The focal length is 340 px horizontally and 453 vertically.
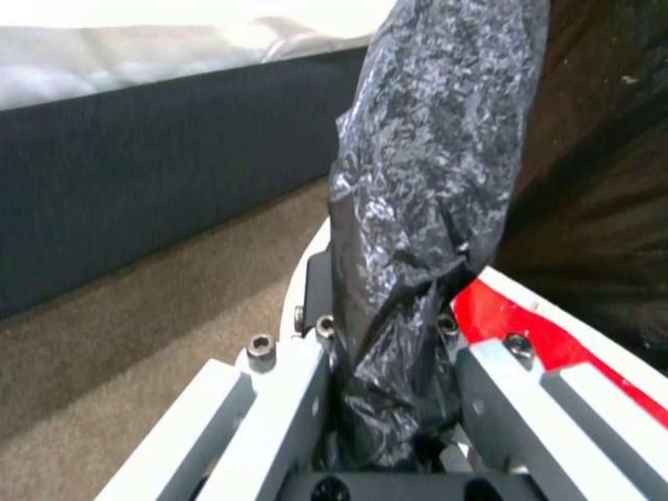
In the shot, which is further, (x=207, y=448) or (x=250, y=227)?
(x=250, y=227)

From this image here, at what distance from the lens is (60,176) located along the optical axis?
266 millimetres

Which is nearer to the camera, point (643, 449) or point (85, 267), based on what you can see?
point (643, 449)

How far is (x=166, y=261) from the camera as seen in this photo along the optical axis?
0.559 meters

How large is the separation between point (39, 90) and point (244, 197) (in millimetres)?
197

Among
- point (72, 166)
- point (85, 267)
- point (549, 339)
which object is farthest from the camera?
point (85, 267)

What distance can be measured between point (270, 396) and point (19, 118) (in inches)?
10.82

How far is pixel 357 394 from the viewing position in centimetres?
8.5

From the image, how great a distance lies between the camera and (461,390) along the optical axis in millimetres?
91

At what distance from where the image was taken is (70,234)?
0.952 ft

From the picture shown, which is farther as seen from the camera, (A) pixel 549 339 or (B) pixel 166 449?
(A) pixel 549 339

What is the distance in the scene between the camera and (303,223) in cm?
69.9

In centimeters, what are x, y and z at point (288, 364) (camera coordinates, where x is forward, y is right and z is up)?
(8.6, -1.1, -2.2)

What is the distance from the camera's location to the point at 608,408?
73 mm

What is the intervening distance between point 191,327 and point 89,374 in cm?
13.2

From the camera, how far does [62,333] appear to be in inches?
17.99

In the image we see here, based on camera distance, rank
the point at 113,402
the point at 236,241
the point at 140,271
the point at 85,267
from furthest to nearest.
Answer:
the point at 236,241 > the point at 140,271 > the point at 113,402 > the point at 85,267

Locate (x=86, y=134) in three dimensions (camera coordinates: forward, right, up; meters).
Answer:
(0.265, -0.193, 0.067)

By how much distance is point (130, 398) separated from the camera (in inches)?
17.50

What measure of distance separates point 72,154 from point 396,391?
0.296 metres

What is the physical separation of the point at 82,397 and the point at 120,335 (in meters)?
0.073

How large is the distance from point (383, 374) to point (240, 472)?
0.036 metres

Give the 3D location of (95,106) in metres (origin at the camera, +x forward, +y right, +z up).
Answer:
(0.263, -0.185, 0.083)
